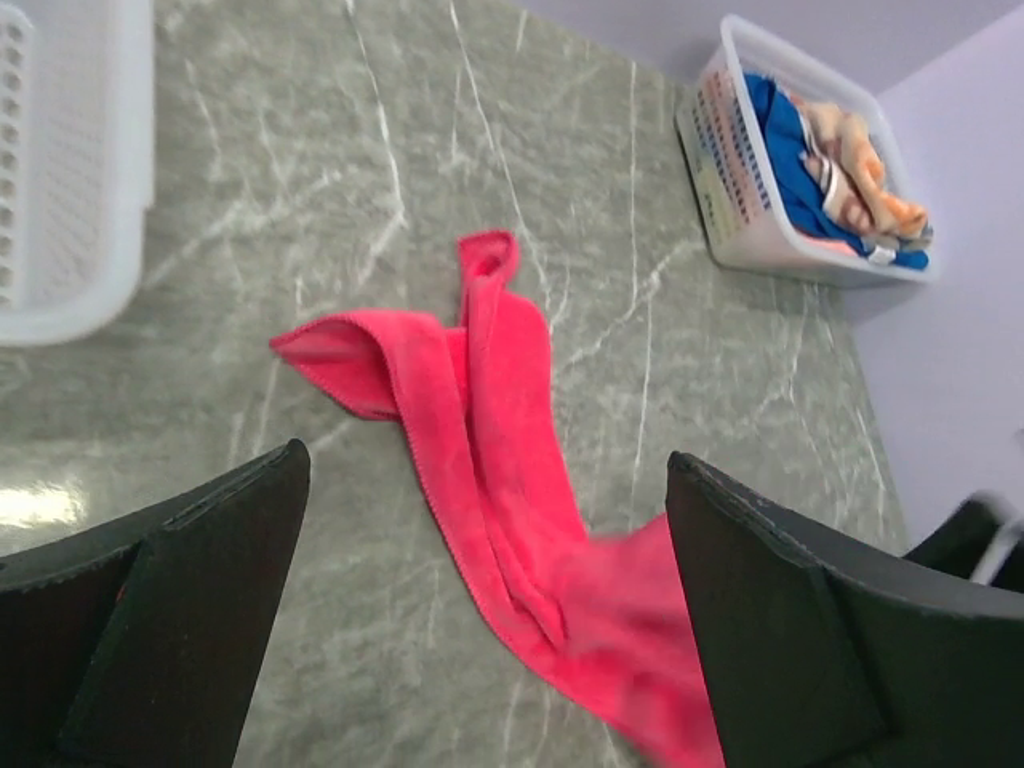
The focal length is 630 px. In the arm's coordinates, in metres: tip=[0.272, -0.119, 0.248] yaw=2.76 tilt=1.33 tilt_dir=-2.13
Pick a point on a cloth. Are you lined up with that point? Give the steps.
Cloth: pixel (584, 607)
Spot straight below the gripper: (246, 559)
Error right in the picture: about 0.191 m
Error up in the picture: about -0.018 m
Picture right, in the arm's axes = (cos(yaw), sin(yaw)) = (cos(2.76), sin(2.76)) = (-0.928, 0.372)
Picture up, in the arm's axes = (-sin(yaw), cos(yaw)) = (-0.372, -0.928)
Move = error right * picture right + error up * picture up = 0.191 * (-0.928, 0.372) + (-0.018) * (-0.372, -0.928) = (-0.171, 0.088) m
Goal = tip + move = (0.272, -0.119) + (-0.171, 0.088) = (0.101, -0.031) m
Length of the move = sqrt((-0.171)^2 + 0.088^2) = 0.192 m
Lined up (within 0.02 m)? 0.192 >= 0.02, so no
